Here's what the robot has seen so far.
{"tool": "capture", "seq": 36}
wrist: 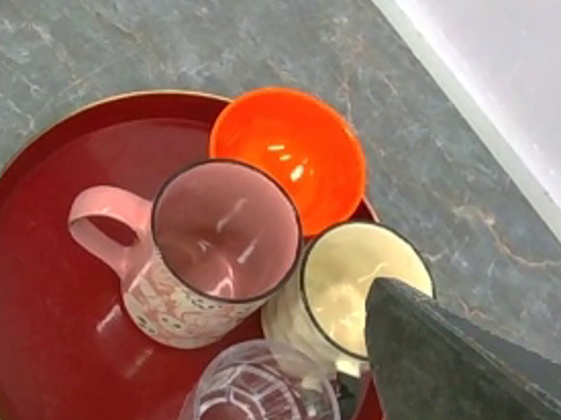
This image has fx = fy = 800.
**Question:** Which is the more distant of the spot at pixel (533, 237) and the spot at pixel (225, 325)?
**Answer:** the spot at pixel (533, 237)

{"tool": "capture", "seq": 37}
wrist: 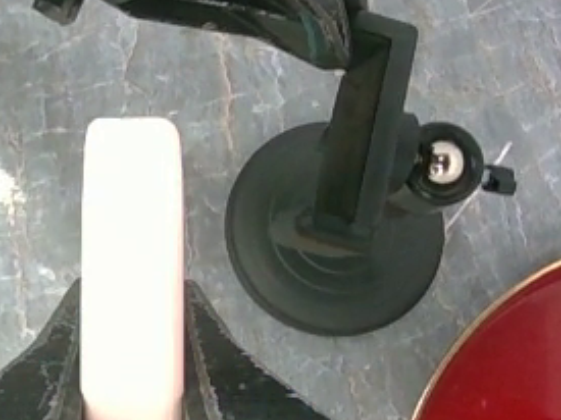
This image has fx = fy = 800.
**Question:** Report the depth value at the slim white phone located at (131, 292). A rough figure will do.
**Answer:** approx. 94 mm

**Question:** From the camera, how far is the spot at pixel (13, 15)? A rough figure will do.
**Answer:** approx. 431 mm

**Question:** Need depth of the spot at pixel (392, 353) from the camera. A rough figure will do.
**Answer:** approx. 426 mm

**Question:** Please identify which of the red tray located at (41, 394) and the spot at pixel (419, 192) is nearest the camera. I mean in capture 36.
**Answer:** the red tray located at (41, 394)

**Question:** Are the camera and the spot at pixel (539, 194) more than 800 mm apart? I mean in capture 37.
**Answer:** no

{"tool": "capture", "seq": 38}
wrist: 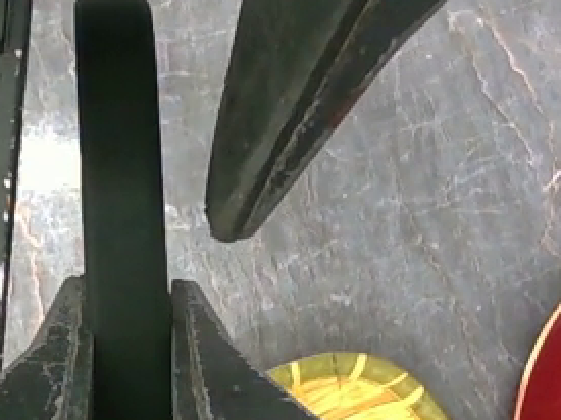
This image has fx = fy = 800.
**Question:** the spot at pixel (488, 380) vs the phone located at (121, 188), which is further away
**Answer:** the spot at pixel (488, 380)

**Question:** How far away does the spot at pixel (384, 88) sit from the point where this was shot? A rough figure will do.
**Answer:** approx. 463 mm

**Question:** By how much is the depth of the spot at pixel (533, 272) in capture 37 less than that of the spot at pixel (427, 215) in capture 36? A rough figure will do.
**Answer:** 201 mm

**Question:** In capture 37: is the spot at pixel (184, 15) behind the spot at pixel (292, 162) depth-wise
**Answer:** no

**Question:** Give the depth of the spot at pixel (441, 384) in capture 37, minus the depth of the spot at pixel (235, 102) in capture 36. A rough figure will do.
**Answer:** -144 mm

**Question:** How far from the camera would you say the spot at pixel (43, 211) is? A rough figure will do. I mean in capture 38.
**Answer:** approx. 424 mm

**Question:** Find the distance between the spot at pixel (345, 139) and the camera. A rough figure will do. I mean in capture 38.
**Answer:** approx. 454 mm

